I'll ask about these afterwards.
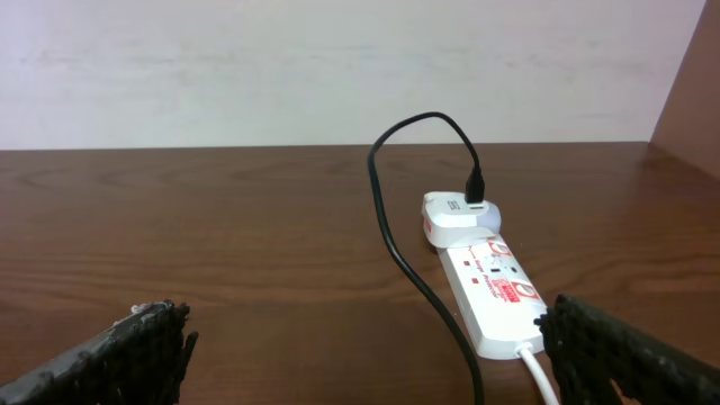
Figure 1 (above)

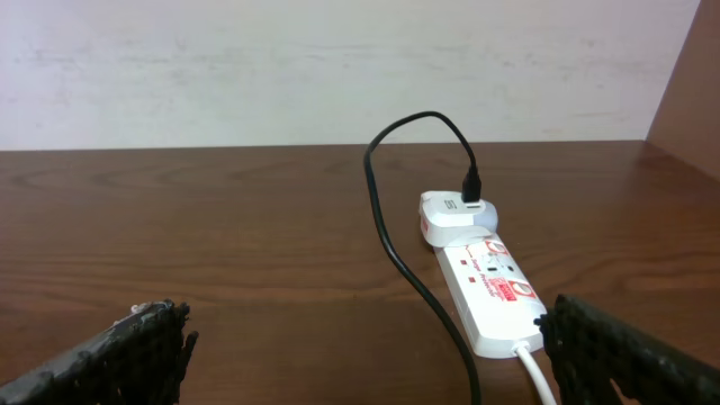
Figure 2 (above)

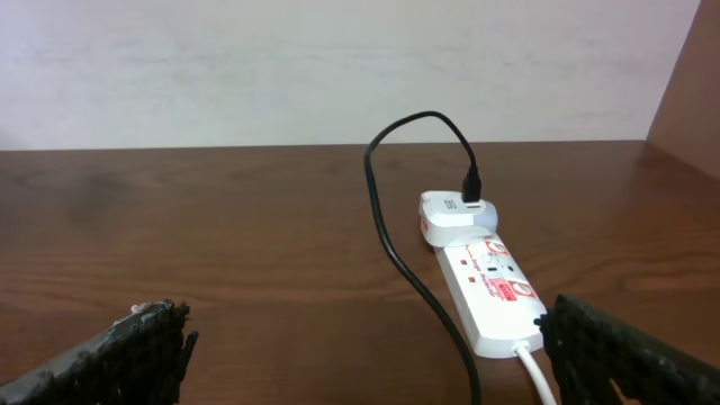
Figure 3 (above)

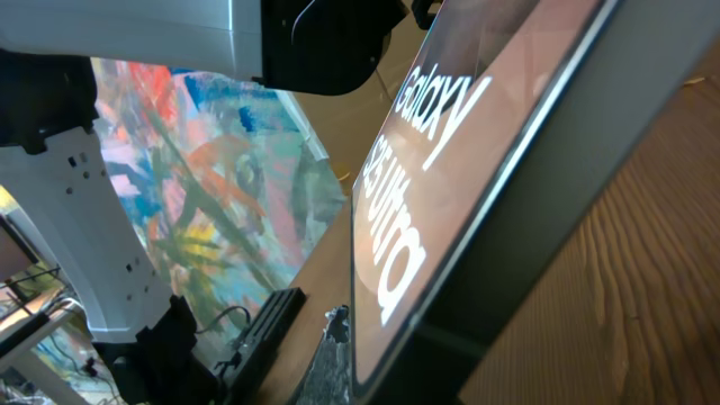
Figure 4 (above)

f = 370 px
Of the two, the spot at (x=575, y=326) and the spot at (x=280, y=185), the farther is the spot at (x=280, y=185).
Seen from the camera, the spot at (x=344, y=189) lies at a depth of 90.8 cm.
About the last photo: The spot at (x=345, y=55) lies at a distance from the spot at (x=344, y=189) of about 72.5 cm.
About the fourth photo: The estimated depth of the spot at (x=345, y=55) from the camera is 18.4 cm.
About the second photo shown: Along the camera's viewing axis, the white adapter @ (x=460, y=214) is 34.2 cm out.
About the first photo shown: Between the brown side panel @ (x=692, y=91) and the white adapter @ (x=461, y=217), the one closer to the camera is the white adapter.
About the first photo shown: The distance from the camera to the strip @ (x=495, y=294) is 29.7 cm.
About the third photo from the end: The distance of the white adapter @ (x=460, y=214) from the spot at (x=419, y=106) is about 30.6 cm.
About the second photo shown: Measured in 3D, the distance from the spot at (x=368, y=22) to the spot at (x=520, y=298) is 42.7 cm.
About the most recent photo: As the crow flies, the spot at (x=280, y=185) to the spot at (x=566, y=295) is 76.8 cm.
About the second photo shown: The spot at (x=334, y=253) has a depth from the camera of 37.7 cm.
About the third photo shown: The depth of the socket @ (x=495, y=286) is 30.4 cm.
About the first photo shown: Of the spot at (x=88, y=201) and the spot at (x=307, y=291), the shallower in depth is the spot at (x=307, y=291).
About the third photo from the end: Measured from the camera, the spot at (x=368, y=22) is 52.9 cm away.
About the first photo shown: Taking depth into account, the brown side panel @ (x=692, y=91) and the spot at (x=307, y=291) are 66.7 cm apart.
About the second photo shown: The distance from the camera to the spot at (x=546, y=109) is 61.3 cm.
